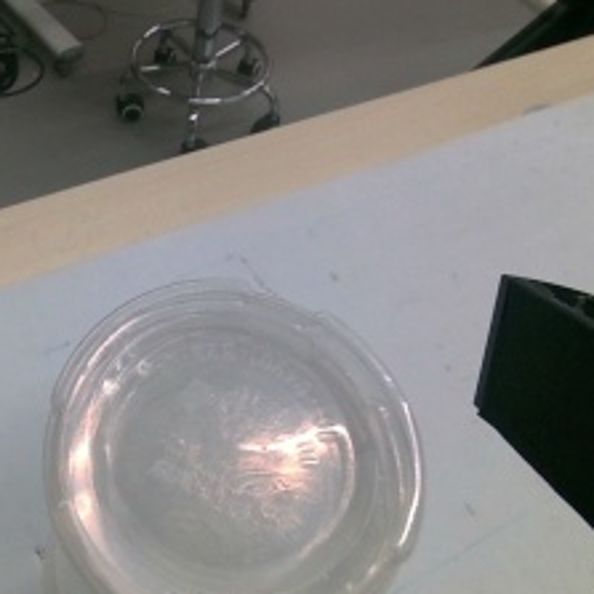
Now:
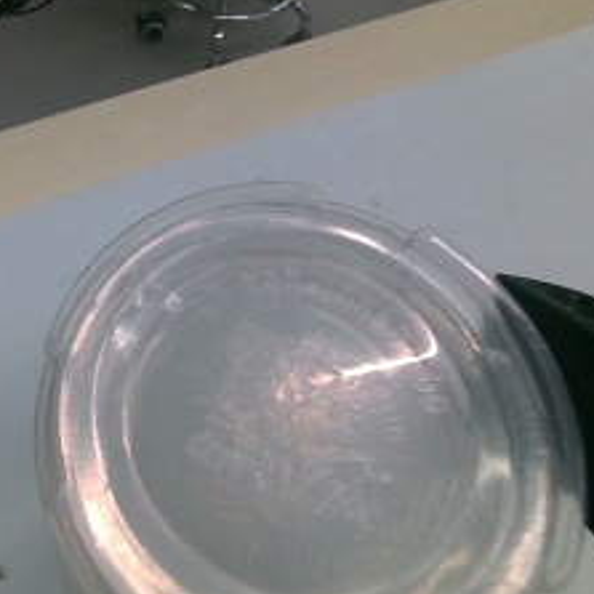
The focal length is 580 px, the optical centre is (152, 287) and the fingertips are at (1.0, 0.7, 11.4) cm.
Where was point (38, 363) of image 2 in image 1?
[43, 412]
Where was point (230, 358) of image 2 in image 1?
[185, 408]
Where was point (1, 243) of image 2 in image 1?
out of view
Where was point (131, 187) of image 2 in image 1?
[112, 264]
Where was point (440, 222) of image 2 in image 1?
[392, 293]
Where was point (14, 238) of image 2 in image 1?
[3, 311]
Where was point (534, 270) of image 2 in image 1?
[469, 333]
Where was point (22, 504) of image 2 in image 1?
[9, 562]
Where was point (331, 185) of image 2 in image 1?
[295, 261]
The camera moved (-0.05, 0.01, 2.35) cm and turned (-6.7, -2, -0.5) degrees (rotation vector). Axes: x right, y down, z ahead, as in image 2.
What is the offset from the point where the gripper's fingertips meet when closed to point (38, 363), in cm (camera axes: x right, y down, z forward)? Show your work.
In image 1: (43, 412)
Lens distortion: too large to triangulate
Depth by eye ≈ 25.0 cm
Right of the camera = (x - centre x) × depth / focal length = (38 - 152) × 25.0 / 580 = -4.9 cm
Down from the camera = (y - centre y) × depth / focal length = (363 - 287) × 25.0 / 580 = 3.3 cm
From the fingertips = (right, down, depth) - fingertips = (-4.9, 3.3, 25.0) - (1.0, 0.7, 11.4) = (-5.9, 2.6, 13.6) cm
If I closed now, would that point be between the fingertips? no
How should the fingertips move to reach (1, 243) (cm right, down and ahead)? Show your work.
In image 1: out of view, so can't triangulate
Depth by eye ≈ 27.9 cm
Right of the camera = (x - centre x) × depth / focal length = (1 - 152) × 27.9 / 580 = -7.3 cm
Down from the camera = (y - centre y) × depth / focal length = (243 - 287) × 27.9 / 580 = -2.1 cm
From the fingertips = (right, down, depth) - fingertips = (-7.3, -2.1, 27.9) - (1.0, 0.7, 11.4) = (-8.3, -2.8, 16.5) cm
If I closed now, would that point be between the fingertips? no
